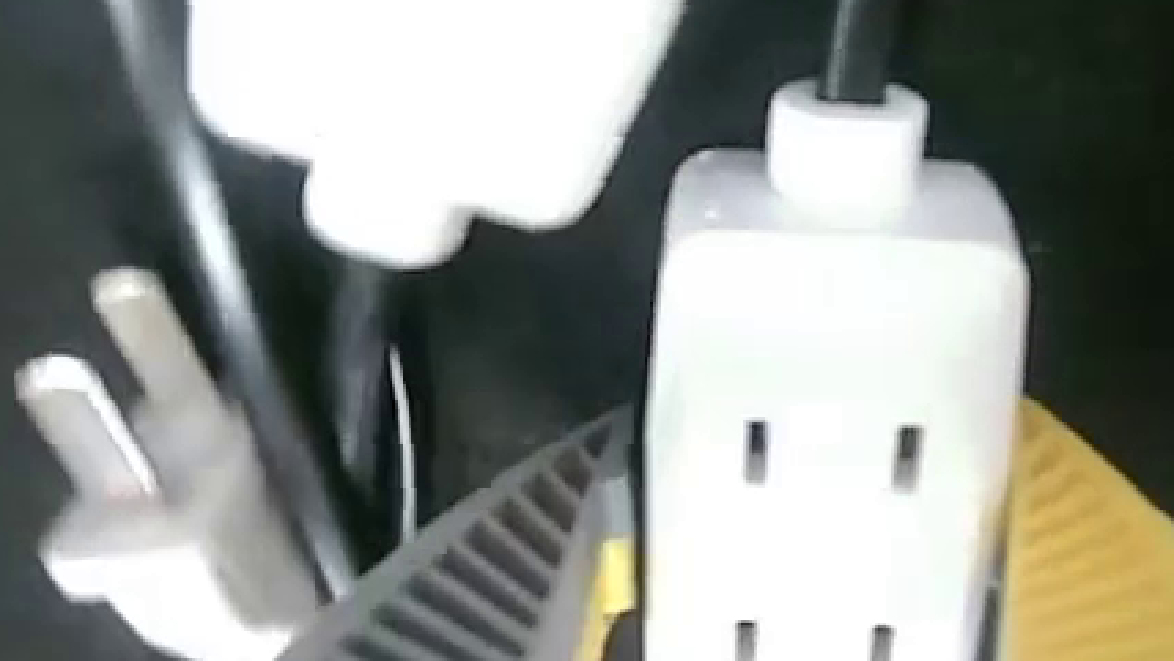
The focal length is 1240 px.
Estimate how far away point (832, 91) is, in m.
0.096
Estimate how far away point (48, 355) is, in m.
0.114
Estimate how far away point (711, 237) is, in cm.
9.1
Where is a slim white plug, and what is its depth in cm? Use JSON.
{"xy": [843, 289], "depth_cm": 9.2}
